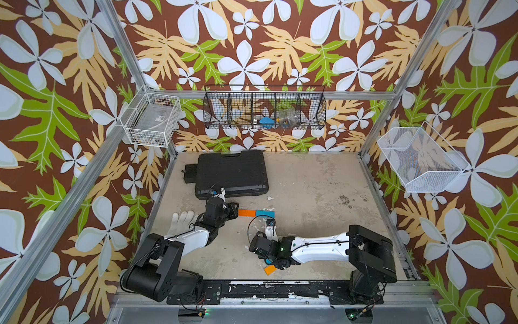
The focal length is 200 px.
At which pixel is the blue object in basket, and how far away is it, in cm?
(268, 122), 96.1 cm
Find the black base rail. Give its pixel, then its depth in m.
(209, 293), 0.752 m
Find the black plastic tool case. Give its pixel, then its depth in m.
(245, 173), 1.032 m
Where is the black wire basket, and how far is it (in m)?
(233, 106), 0.985 m
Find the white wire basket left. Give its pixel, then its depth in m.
(151, 120), 0.864 m
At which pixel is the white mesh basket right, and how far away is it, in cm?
(422, 162), 81.2 cm
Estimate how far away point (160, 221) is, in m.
0.953
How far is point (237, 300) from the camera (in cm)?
74.6
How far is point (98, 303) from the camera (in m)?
0.673
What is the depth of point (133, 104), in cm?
85.3
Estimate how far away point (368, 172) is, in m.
1.202
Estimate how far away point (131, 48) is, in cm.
80.7
